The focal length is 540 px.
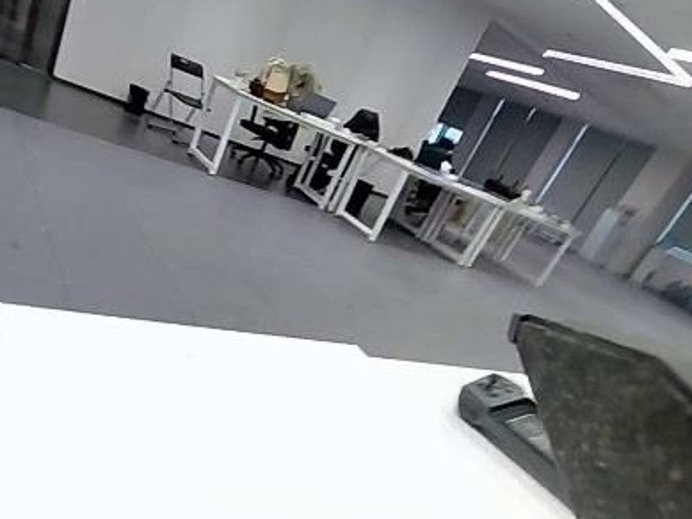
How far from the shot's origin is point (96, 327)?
0.396 m

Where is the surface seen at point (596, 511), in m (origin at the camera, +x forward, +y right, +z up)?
(0.080, 0.034, -0.035)

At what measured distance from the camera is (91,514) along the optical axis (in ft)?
0.817

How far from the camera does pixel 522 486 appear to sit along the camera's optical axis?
1.590ft

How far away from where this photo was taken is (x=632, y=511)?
0.241ft

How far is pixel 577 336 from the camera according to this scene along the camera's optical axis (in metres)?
0.086

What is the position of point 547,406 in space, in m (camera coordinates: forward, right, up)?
(0.093, 0.032, -0.024)

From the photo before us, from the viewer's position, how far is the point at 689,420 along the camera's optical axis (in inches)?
2.57

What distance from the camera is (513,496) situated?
46.3cm

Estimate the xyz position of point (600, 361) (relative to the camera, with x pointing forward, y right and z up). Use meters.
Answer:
(0.080, 0.034, -0.014)

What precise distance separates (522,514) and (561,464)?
405 millimetres

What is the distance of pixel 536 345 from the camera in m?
0.096

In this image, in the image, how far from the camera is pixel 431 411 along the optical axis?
536 millimetres
